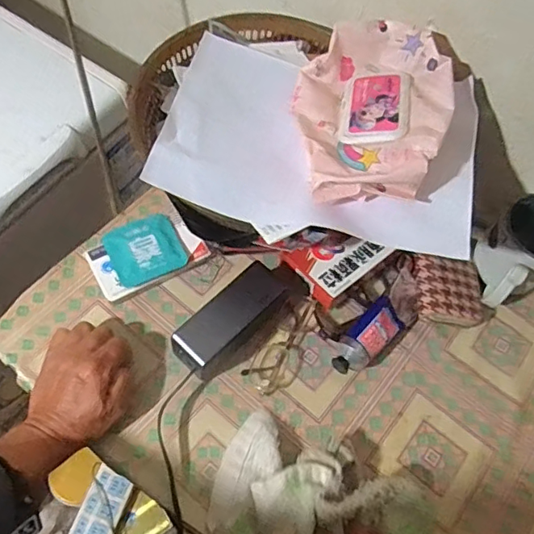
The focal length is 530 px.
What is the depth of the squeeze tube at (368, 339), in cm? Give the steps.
Endpoints: (335, 369), (394, 310)
True size ~ 9.1 cm
Size in pixels = sqrt((394 - 335)**2 + (369 - 310)**2) = 83 px
Depth = focal length * true size / size in pixels = 530 * 9.1 / 83 = 58.1 cm
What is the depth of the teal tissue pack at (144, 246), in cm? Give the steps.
Endpoints: (111, 267), (179, 236)
True size ~ 8.6 cm
Size in pixels = sqrt((179 - 111)**2 + (267 - 236)**2) = 75 px
Depth = focal length * true size / size in pixels = 530 * 8.6 / 75 = 60.8 cm
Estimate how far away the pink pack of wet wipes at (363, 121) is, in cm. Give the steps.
Endpoints: (370, 20), (370, 199)
True size ~ 16.9 cm
Size in pixels = 199 - 20 = 179 px
Depth = focal length * true size / size in pixels = 530 * 16.9 / 179 = 50.0 cm
